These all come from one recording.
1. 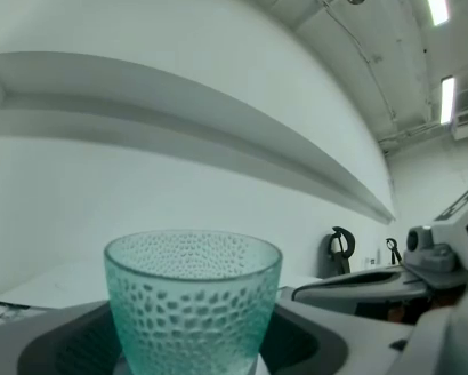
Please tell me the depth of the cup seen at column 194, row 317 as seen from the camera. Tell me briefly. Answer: Estimated at 1.4 inches.
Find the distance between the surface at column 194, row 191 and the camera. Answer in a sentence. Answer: It's 20.4 inches away.
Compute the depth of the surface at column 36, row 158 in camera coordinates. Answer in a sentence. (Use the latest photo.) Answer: That's 10.2 inches.
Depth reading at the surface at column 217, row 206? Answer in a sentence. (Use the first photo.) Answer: It's about 22.0 inches away.
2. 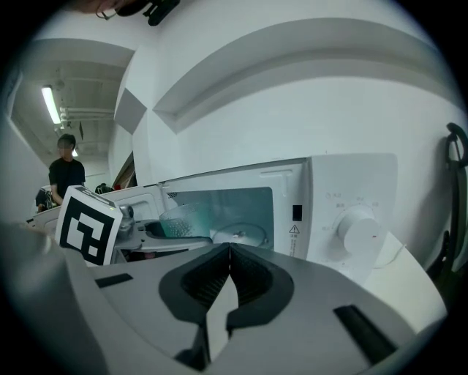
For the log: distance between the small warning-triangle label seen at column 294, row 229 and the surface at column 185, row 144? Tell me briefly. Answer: About 27.2 inches.
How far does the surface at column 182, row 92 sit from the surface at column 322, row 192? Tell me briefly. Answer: Roughly 28.2 inches.
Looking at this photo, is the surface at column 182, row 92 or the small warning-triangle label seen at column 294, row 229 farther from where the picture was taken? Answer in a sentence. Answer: The surface at column 182, row 92 is further away.
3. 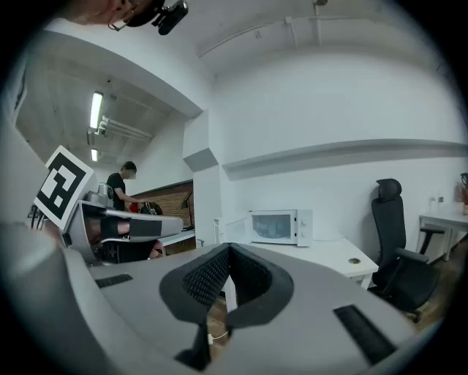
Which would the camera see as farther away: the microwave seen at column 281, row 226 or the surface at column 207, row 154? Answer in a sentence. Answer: The farther one is the surface at column 207, row 154.
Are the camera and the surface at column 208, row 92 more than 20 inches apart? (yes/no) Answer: yes
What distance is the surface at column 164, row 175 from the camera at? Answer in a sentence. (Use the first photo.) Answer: It's 18.6 inches away.
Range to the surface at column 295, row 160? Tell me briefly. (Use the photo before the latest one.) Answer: Depth: 4.6 inches.
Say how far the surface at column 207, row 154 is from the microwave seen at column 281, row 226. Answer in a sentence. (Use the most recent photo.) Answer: I get 36.4 inches.
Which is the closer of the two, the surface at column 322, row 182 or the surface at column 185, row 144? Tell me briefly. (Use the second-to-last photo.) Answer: Going with the surface at column 322, row 182.
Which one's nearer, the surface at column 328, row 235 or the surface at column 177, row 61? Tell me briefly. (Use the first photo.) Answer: The surface at column 177, row 61.
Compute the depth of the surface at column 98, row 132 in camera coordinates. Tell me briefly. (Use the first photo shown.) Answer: About 15.0 inches from the camera.
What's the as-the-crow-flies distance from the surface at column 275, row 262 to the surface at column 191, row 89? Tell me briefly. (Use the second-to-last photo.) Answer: roughly 28.5 inches
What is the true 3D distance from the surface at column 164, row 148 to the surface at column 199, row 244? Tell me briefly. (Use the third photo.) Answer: Just about 71.8 inches.
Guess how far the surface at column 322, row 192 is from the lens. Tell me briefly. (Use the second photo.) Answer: Maybe 3.2 inches.
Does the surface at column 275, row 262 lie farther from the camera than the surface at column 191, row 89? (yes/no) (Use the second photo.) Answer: no
